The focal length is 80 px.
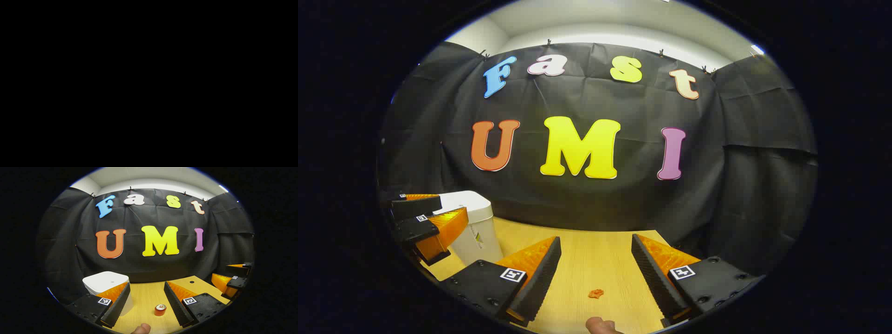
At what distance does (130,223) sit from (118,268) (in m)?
0.463

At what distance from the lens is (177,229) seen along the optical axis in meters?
0.617

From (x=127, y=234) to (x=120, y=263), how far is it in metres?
0.291

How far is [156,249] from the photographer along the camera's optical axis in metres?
0.603

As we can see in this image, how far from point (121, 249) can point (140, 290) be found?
0.429 meters

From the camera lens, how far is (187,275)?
67.1cm

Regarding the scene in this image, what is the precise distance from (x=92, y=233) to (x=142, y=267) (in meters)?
0.620

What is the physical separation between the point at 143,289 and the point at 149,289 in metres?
0.053

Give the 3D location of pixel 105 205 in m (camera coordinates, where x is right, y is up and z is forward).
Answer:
(-0.488, 0.610, 0.580)

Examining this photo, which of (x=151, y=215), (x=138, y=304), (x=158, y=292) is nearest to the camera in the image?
(x=138, y=304)

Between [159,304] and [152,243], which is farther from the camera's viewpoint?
[152,243]

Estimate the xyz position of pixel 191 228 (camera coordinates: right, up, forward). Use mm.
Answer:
(433, 263, 611)

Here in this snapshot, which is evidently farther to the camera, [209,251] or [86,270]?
[209,251]

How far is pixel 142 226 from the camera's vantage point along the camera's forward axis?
23.60 inches

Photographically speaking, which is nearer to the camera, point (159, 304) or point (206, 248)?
point (159, 304)

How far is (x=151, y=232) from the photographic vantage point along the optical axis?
602mm

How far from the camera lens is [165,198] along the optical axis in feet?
2.010

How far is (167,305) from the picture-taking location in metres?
0.358

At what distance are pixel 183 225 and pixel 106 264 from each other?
0.824 m

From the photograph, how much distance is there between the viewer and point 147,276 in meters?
0.630

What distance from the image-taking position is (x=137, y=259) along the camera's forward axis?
1.961 ft

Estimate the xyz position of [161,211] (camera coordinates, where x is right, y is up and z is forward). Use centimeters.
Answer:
(12.3, 44.9, 61.1)

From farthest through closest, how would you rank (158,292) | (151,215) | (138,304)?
(151,215), (158,292), (138,304)
